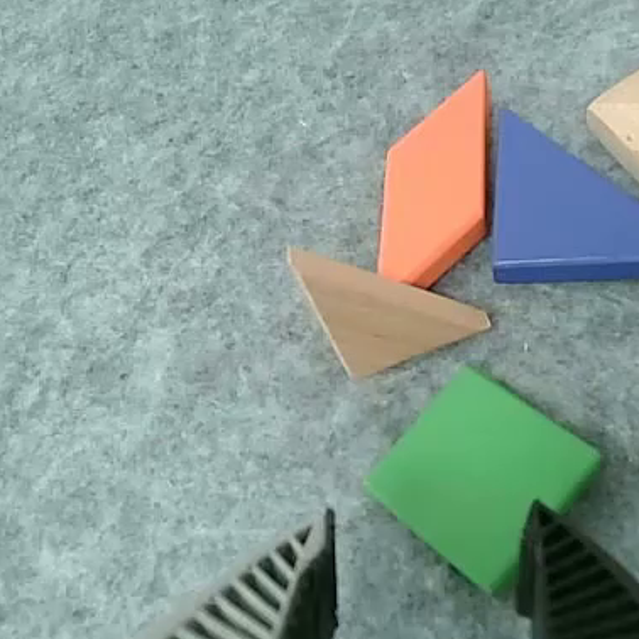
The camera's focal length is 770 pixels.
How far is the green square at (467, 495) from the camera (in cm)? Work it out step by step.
Actual span ~ 3.1 cm
Edge pixels: (430, 546), (534, 406)
Span in the image = sqrt((534 - 430)**2 + (546 - 406)**2) = 174 px
Distance = focal length * actual span / span in the image = 770 * 3.1 / 174 = 13.7 cm
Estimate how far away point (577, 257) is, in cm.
14.7
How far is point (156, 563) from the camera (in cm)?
15.2
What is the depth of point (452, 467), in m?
0.139
